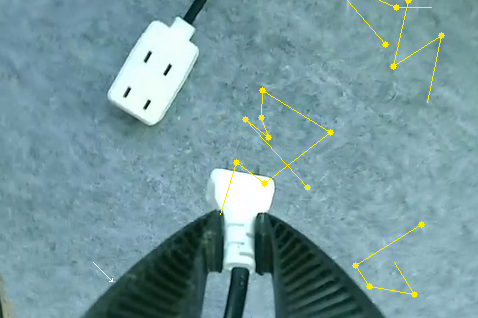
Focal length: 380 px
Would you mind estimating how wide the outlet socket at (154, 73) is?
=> around 1.2 inches
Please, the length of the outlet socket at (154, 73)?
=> around 2.3 inches
